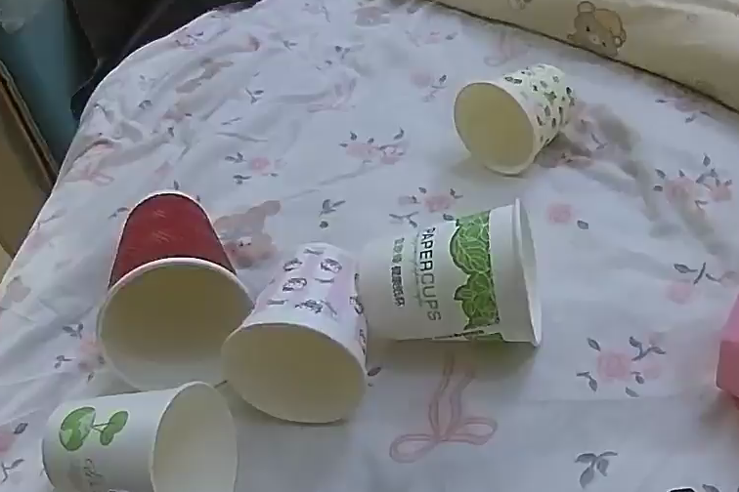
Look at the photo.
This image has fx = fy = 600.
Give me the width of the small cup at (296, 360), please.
6.1 centimetres
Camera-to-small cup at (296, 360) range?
27.5 centimetres
